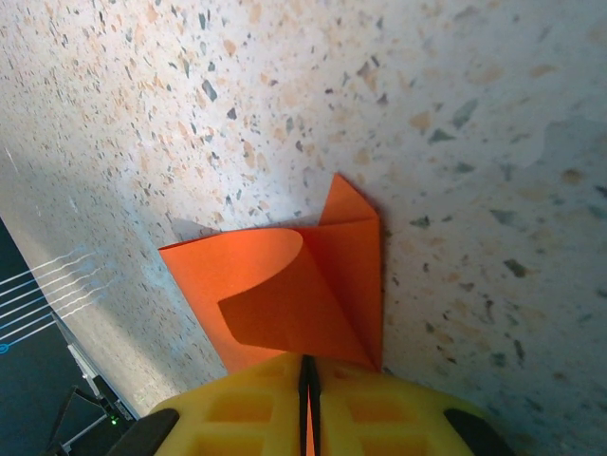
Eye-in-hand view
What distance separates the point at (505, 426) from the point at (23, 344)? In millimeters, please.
824 millimeters
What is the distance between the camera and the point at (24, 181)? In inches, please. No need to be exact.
11 inches
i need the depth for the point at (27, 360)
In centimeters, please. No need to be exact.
67 centimeters
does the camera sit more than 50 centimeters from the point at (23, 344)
yes
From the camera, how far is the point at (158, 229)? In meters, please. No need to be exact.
0.13 meters
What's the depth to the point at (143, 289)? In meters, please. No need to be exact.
0.18 meters
